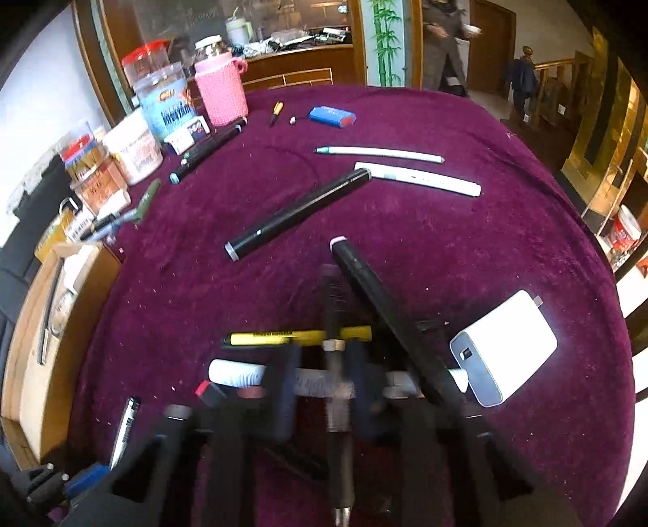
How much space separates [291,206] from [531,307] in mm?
190

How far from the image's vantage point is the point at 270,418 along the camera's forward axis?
0.066 metres

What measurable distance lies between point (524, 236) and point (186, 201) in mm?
353

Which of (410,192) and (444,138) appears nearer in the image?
(410,192)

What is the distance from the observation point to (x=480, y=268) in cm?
15.8

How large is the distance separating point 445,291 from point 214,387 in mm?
156

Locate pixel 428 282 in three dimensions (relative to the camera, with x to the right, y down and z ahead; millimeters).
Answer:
(74, 2, 158)

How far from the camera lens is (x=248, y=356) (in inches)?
5.66

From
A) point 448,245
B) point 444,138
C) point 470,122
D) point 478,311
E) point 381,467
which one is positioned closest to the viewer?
point 381,467

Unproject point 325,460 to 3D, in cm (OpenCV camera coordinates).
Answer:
(0.3, 9.5, 10.6)

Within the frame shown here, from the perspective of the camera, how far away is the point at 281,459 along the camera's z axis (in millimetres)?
108

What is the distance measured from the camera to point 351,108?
353mm

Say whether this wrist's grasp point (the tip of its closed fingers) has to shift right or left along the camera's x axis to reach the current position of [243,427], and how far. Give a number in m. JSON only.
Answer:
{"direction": "left", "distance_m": 0.023}

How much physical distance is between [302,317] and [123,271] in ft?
0.660

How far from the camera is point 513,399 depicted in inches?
4.10

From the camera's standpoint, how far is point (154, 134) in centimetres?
32.7

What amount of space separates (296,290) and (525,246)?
0.658 ft

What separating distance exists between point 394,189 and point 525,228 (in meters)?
0.137

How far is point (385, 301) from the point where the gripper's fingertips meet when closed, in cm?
4.2

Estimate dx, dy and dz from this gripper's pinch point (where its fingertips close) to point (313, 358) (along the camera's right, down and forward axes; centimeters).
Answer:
(-0.5, 0.9, 0.9)

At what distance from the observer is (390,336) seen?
0.403ft

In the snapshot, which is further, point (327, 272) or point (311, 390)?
point (327, 272)

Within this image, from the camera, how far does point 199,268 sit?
18.8cm

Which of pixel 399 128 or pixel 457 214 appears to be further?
pixel 399 128

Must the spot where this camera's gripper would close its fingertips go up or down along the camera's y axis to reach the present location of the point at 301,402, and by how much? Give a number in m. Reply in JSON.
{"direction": "down", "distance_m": 0.031}

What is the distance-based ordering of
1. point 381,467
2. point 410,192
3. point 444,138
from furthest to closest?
point 444,138
point 410,192
point 381,467

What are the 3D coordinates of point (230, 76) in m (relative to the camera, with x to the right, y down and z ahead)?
(-0.154, -0.350, 0.303)
